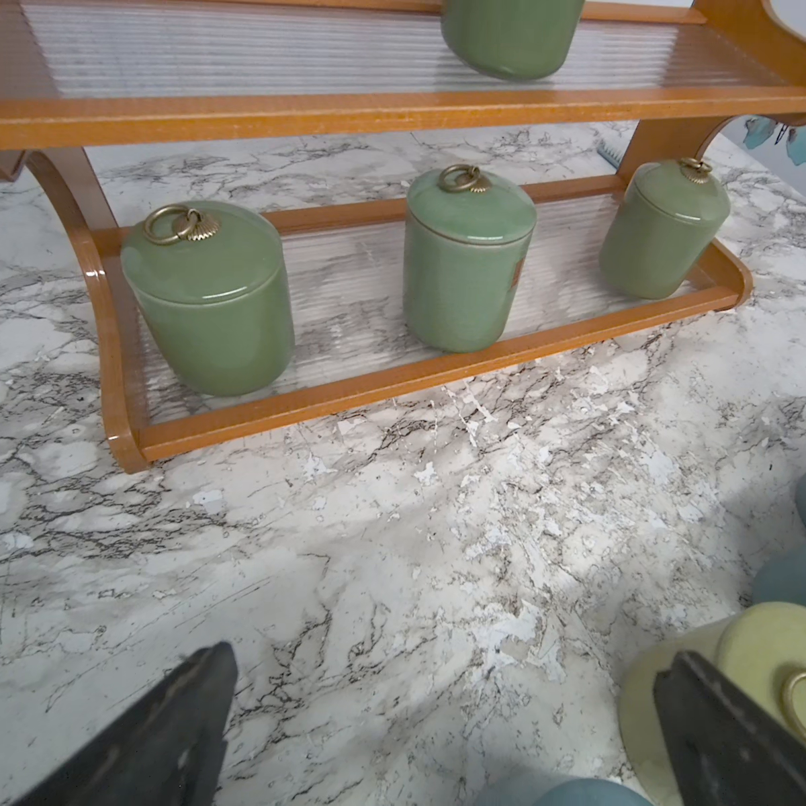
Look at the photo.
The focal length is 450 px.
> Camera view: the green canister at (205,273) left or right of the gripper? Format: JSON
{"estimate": "left"}
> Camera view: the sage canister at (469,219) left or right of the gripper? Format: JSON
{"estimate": "right"}
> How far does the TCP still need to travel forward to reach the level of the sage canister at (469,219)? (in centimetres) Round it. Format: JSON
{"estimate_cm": 21}
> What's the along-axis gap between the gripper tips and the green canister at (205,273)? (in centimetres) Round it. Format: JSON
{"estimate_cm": 16}
